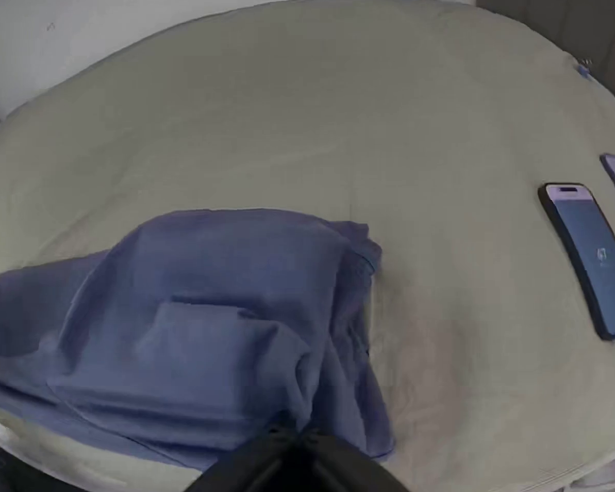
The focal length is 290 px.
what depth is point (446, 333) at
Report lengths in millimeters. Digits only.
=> 164
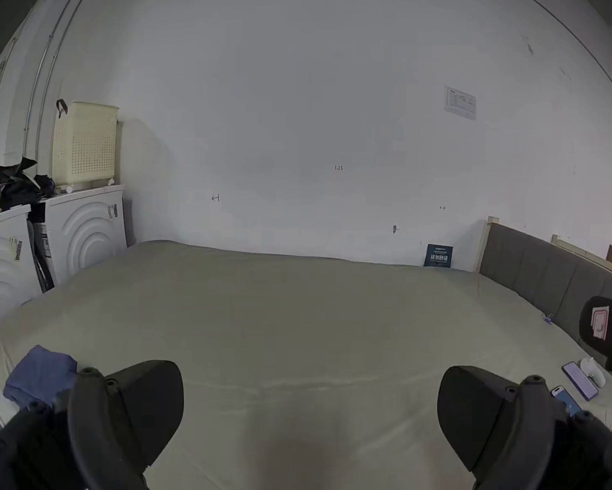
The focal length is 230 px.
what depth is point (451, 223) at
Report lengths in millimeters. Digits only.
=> 1160
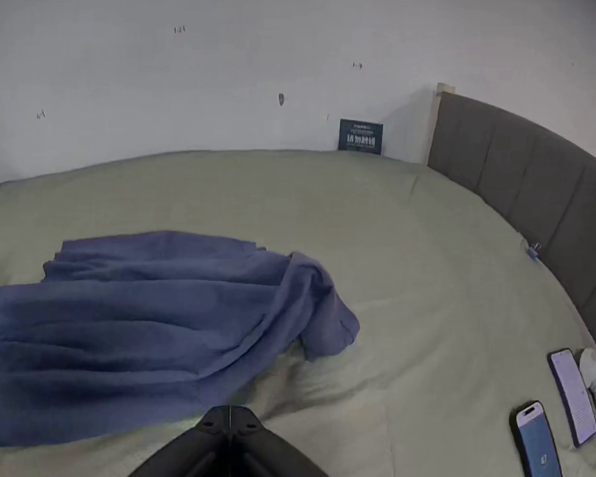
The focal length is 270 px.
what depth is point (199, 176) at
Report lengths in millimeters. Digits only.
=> 687
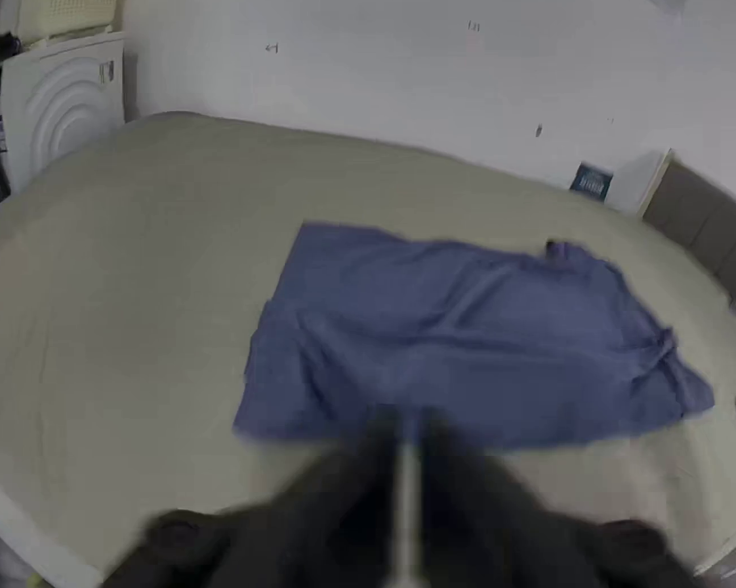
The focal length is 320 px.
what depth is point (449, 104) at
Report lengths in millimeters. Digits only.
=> 918
